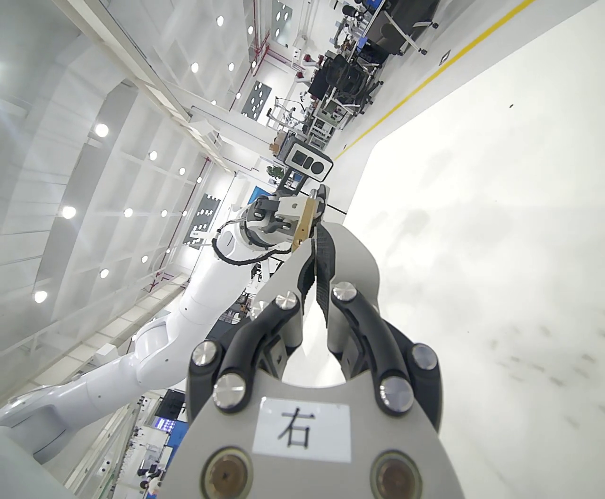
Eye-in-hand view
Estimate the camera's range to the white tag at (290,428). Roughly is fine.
About 56 millimeters.
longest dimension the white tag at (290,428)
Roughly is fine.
About 25 millimeters.
